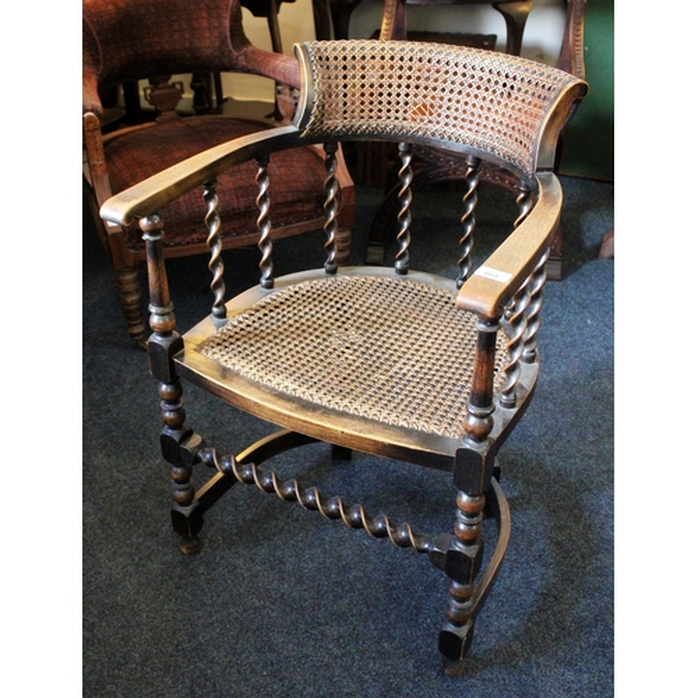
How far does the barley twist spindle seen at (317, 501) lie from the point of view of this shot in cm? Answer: Roughly 184 centimetres from the viewpoint.
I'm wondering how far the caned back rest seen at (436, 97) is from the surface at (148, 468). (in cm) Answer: Best guess: 90 centimetres.
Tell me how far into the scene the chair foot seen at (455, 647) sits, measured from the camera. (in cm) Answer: Looks like 183 centimetres.
